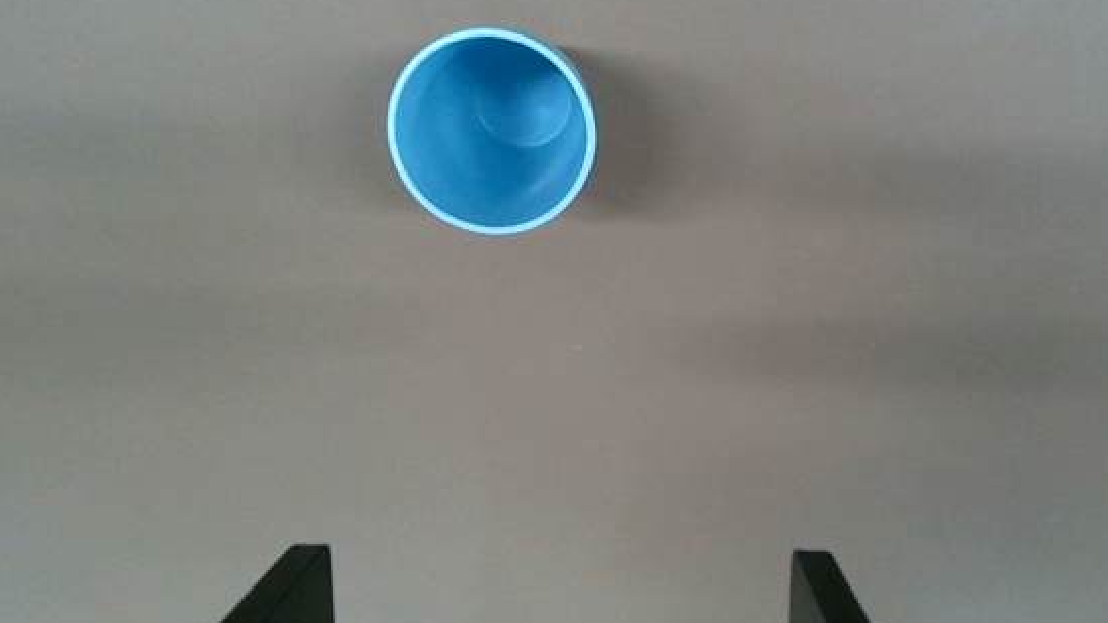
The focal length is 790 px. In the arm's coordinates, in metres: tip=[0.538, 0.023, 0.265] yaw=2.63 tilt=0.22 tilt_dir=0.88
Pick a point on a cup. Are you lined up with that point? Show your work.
Cup: at (490, 110)
Going straight down, the gripper lands at: (612, 232)
Offset right in the picture ≈ -0.060 m
Offset up in the picture ≈ 0.065 m
Picture right, in the arm's axes = (cos(yaw), sin(yaw)) = (cos(2.63), sin(2.63)) = (-0.872, 0.490)
Picture up, in the arm's axes = (-sin(yaw), cos(yaw)) = (-0.490, -0.872)
Move = offset right * picture right + offset up * picture up = -0.060 * (-0.872, 0.490) + 0.065 * (-0.490, -0.872) = (0.020, -0.086) m
Target = tip + move = (0.538, 0.023) + (0.020, -0.086) = (0.558, -0.063) m
Length of the move = sqrt(0.020^2 + (-0.086)^2) = 0.088 m
Lined up (within 0.02 m)? 0.088 >= 0.02, so no
